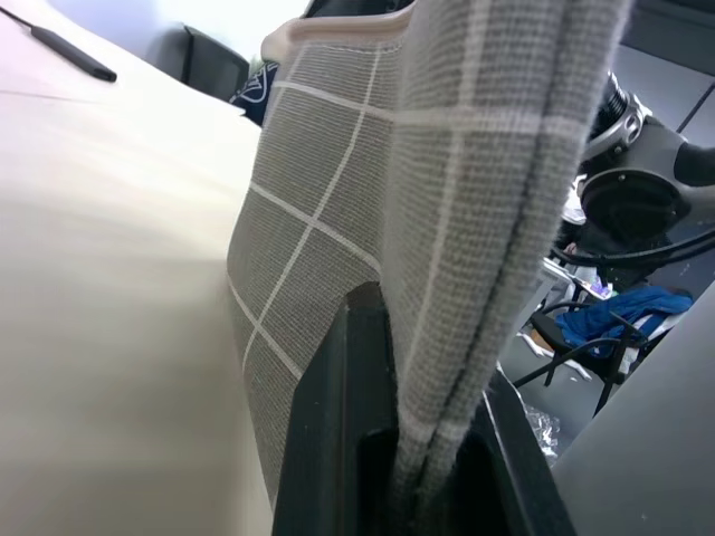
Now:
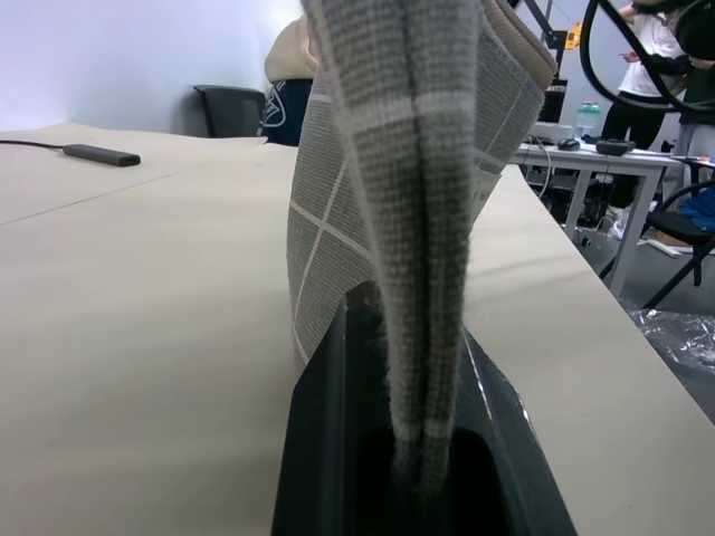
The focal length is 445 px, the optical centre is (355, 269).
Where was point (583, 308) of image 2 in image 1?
hidden
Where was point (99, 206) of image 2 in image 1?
[69, 110]
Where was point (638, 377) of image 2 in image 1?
hidden
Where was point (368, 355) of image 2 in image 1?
on the gripper
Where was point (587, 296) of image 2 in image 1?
hidden
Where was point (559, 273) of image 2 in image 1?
hidden
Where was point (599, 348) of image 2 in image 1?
hidden
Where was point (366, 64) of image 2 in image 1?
moved
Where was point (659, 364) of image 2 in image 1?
hidden
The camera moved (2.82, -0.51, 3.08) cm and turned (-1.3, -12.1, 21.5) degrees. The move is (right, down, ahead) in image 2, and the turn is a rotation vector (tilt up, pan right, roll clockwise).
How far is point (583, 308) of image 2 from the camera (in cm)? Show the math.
Match in image 1: hidden, so can't triangulate
Depth: about 27.2 cm
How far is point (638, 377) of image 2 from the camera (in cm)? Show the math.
Match in image 1: hidden, so can't triangulate
Depth: about 20.9 cm
